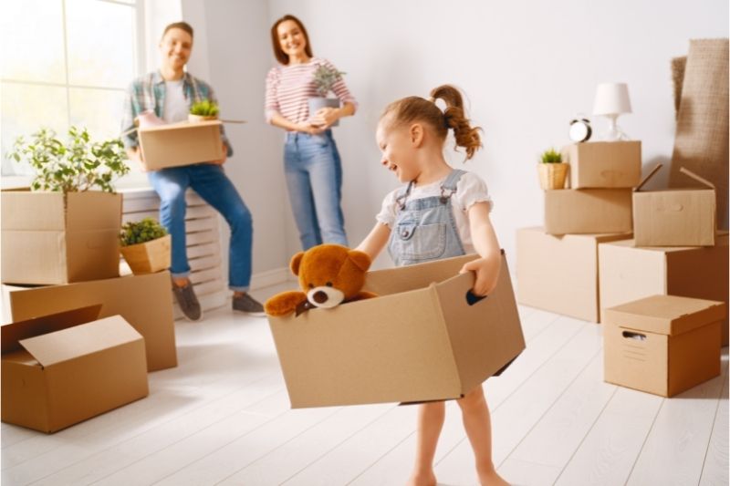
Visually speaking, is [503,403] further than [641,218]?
No

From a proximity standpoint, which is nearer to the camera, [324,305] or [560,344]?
[324,305]

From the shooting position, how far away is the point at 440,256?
1606 mm

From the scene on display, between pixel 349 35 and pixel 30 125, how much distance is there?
6.32 ft

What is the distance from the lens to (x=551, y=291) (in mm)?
3334

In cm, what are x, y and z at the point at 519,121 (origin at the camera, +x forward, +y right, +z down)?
(375, 83, -65)

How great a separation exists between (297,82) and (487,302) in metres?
2.85

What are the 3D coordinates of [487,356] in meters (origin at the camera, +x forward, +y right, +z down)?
(1.33, 0.23, 0.22)

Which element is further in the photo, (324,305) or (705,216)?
(705,216)

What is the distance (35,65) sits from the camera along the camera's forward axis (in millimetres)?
3371

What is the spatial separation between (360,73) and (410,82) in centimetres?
37

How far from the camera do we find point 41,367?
2051 mm

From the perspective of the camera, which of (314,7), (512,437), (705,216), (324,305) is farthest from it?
(314,7)

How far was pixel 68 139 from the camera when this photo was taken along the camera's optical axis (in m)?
3.53

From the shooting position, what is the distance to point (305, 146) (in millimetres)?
3953

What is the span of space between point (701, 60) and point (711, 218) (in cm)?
76

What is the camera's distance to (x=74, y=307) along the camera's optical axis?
8.04 feet

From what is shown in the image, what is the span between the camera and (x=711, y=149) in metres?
3.03

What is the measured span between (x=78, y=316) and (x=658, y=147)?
2666mm

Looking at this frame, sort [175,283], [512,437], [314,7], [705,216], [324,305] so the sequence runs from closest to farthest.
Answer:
[324,305]
[512,437]
[705,216]
[175,283]
[314,7]

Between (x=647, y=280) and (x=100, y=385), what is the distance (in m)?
2.09

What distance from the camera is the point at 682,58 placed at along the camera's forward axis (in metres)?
3.16

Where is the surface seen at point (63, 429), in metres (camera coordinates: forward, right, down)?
(2.11, -0.91, 0.56)
